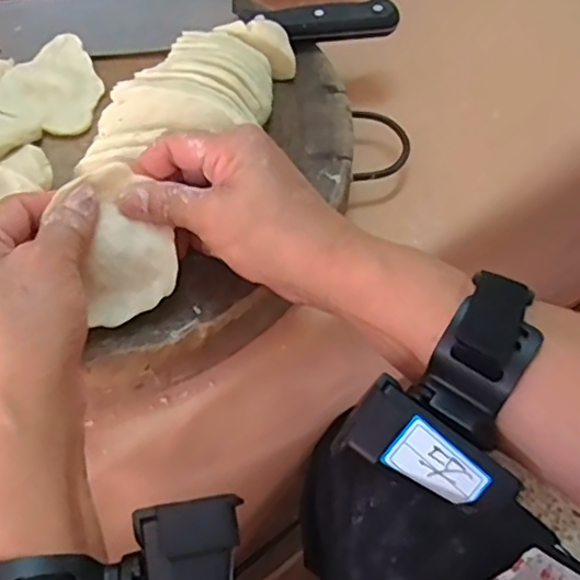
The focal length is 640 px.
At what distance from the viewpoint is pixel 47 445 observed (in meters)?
0.230

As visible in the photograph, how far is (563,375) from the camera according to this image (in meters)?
0.264

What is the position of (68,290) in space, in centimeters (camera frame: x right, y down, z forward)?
(-8.9, 0.0, 25.9)

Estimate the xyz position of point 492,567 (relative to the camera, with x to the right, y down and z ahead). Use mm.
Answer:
(138, 189, 438)

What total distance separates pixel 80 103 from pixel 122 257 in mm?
151

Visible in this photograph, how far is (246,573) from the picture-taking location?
32.09 inches

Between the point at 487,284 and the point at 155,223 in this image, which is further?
the point at 155,223

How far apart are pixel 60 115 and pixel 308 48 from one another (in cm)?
17.1

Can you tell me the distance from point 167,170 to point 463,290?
152 millimetres

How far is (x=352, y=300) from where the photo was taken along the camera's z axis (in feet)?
0.958

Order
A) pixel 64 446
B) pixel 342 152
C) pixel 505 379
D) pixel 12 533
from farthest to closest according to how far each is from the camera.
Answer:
pixel 342 152 > pixel 505 379 > pixel 64 446 > pixel 12 533

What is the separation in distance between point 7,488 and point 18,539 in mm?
17

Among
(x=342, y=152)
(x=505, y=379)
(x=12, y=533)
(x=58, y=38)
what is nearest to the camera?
(x=12, y=533)

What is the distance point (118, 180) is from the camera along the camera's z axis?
30.7 centimetres

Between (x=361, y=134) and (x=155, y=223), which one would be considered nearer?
(x=155, y=223)

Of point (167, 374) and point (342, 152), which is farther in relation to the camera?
point (342, 152)

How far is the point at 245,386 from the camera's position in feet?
1.171

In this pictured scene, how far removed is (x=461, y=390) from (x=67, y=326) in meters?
0.166

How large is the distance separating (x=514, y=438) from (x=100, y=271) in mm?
204

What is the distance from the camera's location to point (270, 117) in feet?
1.325

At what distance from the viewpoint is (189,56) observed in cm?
38.1

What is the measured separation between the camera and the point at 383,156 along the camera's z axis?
444 mm

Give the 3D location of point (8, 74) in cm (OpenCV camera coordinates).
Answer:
(-18.7, -14.3, 42.1)
